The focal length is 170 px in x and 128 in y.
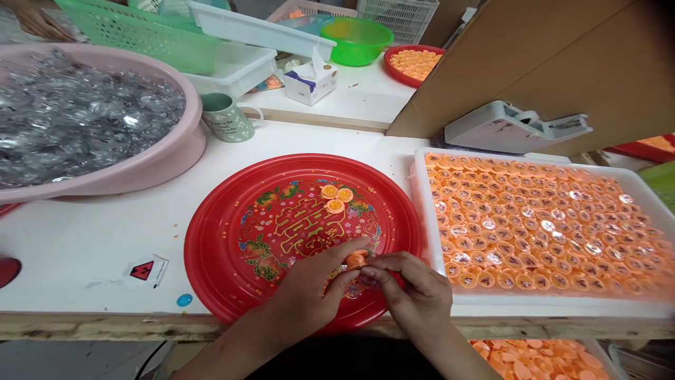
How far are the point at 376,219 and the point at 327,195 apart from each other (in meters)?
0.127

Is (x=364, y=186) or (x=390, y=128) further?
(x=390, y=128)

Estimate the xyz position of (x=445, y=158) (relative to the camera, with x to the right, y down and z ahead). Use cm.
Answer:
(23.7, -8.5, 36.0)

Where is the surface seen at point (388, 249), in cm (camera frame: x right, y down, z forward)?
(10.5, 16.1, 33.0)

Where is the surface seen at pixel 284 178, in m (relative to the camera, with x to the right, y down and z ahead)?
(-0.118, -0.030, 0.381)

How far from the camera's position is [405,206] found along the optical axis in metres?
0.336

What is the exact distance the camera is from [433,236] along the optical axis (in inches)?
11.37

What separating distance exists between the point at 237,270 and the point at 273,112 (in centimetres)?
49.5

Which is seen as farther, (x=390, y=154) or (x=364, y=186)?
(x=390, y=154)

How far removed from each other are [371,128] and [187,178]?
0.484m

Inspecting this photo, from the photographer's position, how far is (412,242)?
12.21 inches

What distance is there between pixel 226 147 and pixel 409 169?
470 mm

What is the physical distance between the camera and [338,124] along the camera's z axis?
18.45 inches

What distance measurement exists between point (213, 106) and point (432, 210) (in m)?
0.529

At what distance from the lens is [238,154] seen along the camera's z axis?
42.0 centimetres

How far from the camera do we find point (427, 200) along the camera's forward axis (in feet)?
1.047

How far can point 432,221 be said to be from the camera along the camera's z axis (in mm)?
300

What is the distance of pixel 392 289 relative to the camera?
187mm

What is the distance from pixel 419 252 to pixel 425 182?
0.570 ft

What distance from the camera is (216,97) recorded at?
0.346 metres
